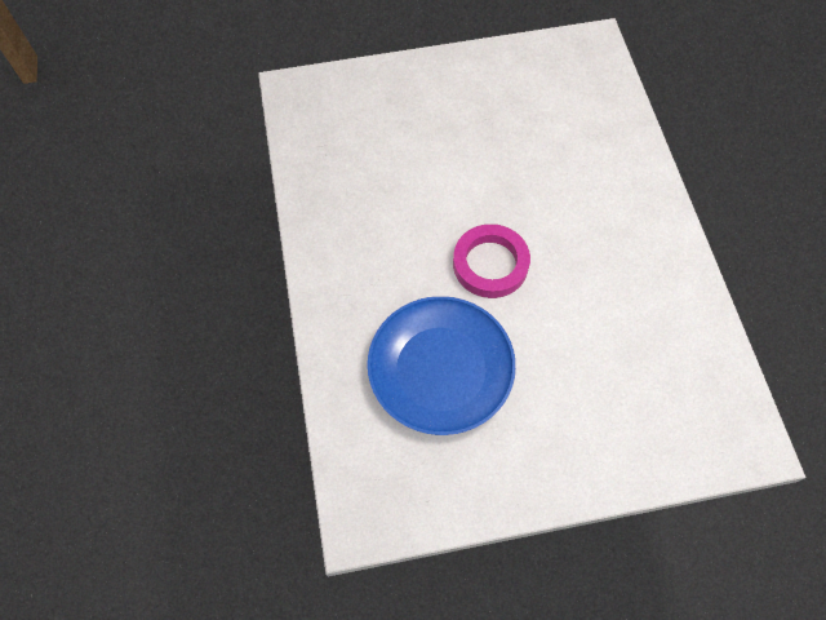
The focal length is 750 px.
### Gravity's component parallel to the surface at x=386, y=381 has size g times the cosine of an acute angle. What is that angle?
approx. 67 degrees

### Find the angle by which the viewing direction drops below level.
approx. 65 degrees

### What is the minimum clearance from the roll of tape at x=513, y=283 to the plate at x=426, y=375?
approx. 25mm

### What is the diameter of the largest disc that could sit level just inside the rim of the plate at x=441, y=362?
approx. 198mm

